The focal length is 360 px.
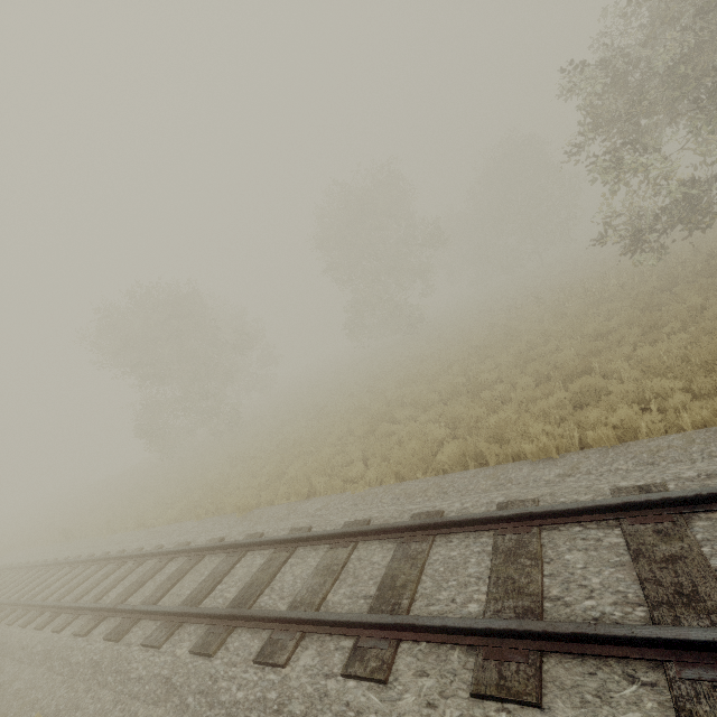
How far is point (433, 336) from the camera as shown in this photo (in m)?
27.1

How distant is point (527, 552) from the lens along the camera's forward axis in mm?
4055

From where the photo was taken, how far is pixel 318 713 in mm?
3486

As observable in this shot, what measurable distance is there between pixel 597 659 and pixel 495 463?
397 cm

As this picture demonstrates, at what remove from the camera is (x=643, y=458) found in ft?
16.2

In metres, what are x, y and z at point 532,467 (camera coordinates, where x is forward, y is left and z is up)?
(5.89, -2.86, -1.80)

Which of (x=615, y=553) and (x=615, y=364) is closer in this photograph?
(x=615, y=553)

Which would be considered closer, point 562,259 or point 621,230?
point 621,230

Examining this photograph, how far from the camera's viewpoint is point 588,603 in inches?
129

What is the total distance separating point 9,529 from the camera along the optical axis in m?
32.3

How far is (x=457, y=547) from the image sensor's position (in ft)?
15.4

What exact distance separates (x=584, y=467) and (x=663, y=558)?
208cm

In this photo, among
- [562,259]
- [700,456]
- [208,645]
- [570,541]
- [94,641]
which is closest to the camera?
[570,541]

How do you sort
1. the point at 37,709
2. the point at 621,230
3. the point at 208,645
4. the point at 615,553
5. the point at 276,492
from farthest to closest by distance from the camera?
the point at 621,230 → the point at 276,492 → the point at 37,709 → the point at 208,645 → the point at 615,553

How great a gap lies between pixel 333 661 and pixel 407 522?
1.93 metres

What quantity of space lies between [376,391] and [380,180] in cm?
2083

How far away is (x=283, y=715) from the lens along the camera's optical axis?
3652 millimetres

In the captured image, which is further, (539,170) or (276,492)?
(539,170)

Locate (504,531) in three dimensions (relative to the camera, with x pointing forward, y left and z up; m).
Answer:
(4.51, -1.84, -2.18)

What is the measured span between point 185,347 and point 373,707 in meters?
22.7
